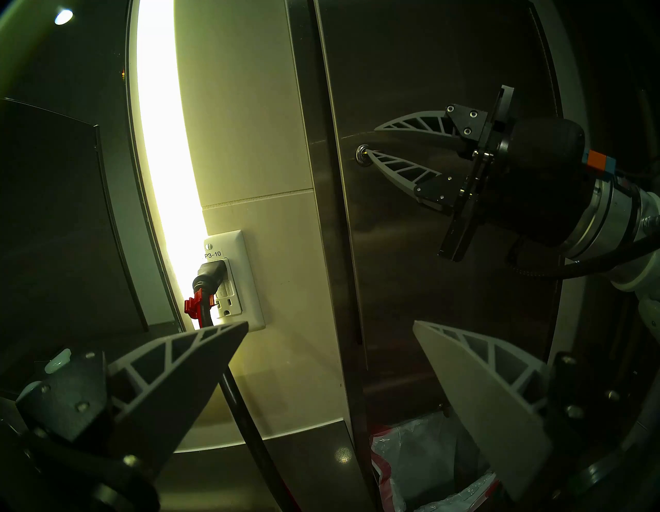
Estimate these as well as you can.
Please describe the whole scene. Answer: A wrist camera looks at a pale tiled wall with a bright strip of light, and a black plug with something red on its cord sits in a wall socket. To the right is a dark, shiny panel with a small round metal fitting, and a second robotic gripper reaches in front of it. A clear plastic bag with red edges lies near the bottom.
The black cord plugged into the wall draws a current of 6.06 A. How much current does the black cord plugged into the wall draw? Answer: The black cord draws 6.06 A.
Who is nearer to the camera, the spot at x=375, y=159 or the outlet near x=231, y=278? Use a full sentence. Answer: Weighing the spot at x=375, y=159 against the outlet near x=231, y=278 for camera distance, the nearer is the spot at x=375, y=159.
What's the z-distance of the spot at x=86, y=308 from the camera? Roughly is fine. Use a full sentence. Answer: From where the picture was taken, the spot at x=86, y=308 is about 23 cm away.
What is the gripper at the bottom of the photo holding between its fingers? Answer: It isn't holding anything between its fingers.
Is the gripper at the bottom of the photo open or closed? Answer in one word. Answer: Open
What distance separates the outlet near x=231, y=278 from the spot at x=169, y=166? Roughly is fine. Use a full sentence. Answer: The vector from the outlet near x=231, y=278 to the spot at x=169, y=166 has a length of 13 cm.
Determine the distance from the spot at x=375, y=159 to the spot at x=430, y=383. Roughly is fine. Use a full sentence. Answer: The 3D distance between the spot at x=375, y=159 and the spot at x=430, y=383 comes to 41 cm.
